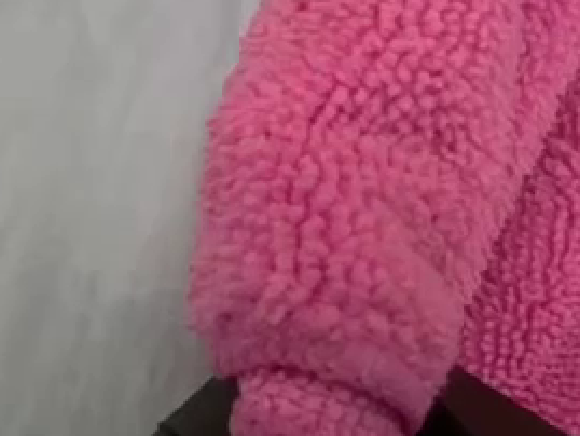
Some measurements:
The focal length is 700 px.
Q: i need the depth for the spot at pixel (356, 417)
I need it in inches. Leave out the unit.
A: 2.9
Q: Judging by depth only, is the spot at pixel (14, 150) nearer to the viewer than the spot at pixel (402, 400)?
A: No
Q: How far does the camera sit from the spot at pixel (550, 134)? I need it in inches. Leave out the unit.
A: 4.5
Q: quick q: the spot at pixel (501, 322) under 6 inches from the cam?
A: Yes
